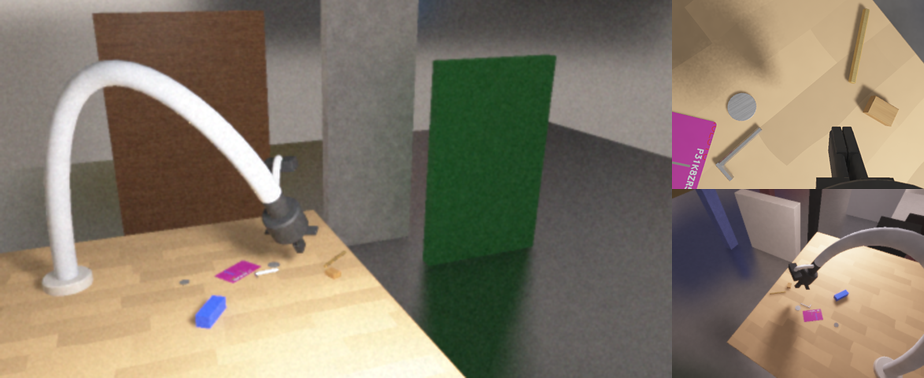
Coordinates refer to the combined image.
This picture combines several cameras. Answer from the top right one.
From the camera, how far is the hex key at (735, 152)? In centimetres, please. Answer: 20 cm.
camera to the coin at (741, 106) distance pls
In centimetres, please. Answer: 20 cm.
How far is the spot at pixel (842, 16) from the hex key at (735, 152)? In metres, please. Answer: 0.17 m.
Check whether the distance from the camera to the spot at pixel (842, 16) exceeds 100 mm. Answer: Yes.
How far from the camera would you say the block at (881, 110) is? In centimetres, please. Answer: 21 cm.
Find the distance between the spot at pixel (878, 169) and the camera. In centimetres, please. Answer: 22 cm.
